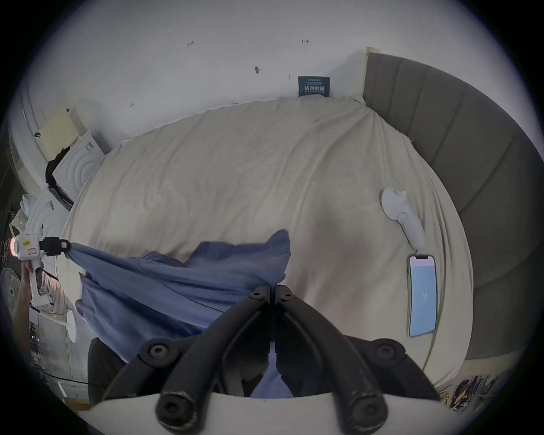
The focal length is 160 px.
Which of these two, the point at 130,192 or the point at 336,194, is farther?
the point at 130,192

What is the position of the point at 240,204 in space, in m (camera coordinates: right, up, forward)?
(-0.062, 0.027, 0.320)

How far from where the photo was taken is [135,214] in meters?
0.356

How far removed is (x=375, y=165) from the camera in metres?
0.323

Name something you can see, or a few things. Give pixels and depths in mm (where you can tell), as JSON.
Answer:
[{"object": "sleeve", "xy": [264, 250], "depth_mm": 258}, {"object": "white controller", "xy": [403, 214], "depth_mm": 236}, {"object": "phone", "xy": [422, 294]}]

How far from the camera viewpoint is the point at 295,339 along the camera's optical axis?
64mm

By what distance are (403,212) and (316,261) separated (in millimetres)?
192

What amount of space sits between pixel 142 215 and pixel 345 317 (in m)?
0.509

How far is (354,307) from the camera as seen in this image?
0.194 meters

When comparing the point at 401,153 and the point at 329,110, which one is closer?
the point at 401,153

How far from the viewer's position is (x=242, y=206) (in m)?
0.317

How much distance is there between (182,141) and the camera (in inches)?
21.45

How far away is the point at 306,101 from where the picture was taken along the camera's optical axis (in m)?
0.632

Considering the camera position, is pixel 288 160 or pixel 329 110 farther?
pixel 329 110

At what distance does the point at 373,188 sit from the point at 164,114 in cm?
130.1

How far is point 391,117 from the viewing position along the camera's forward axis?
0.407 meters

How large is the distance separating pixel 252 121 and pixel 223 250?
499 mm

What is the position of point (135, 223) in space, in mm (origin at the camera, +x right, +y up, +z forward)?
(-375, -15, 339)
